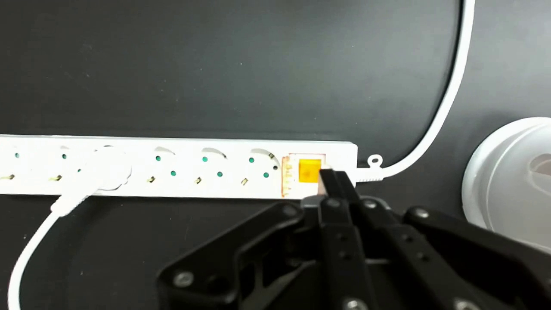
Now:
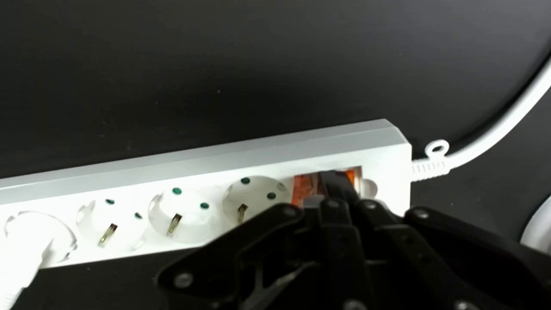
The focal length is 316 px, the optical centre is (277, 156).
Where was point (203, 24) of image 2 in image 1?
[237, 23]
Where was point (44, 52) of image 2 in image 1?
[141, 34]
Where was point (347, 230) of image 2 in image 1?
on the gripper
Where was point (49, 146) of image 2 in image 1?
[125, 95]
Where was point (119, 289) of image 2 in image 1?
[140, 228]
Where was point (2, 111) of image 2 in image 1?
[103, 69]
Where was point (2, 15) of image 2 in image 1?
[124, 13]
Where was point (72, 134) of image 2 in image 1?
[143, 88]
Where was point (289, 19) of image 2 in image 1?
[286, 22]
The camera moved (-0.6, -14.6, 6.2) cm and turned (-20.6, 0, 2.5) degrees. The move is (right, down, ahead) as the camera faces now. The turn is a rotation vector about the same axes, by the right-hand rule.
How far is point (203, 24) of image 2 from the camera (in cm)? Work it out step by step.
Match in image 1: (237, 23)
Lens distortion: small
With the camera's turn undone = (237, 23) rotated by (20.6, 0, -2.5) degrees = (216, -140)
Parallax in y = -140 - 24 = -164 px
Pixels from centre = -140 - 156 = -296 px
Depth = (focal length * move down - pixels from centre * move ahead) / parallax = (316 * (-14.6) - (-296) * 6.2) / (-164) = (-4613.6 - (-1835.2)) / (-164) = -2778.4 / (-164) = 16.9 cm
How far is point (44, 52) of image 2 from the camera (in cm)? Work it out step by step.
Match in image 1: (141, 34)
Lens distortion: small
With the camera's turn undone = (141, 34) rotated by (20.6, 0, -2.5) degrees = (98, -117)
Parallax in y = -117 - 52 = -169 px
Pixels from centre = -117 - 156 = -273 px
Depth = (focal length * move down - pixels from centre * move ahead) / parallax = (316 * (-14.6) - (-273) * 6.2) / (-169) = (-4613.6 - (-1692.6)) / (-169) = -2921 / (-169) = 17.3 cm
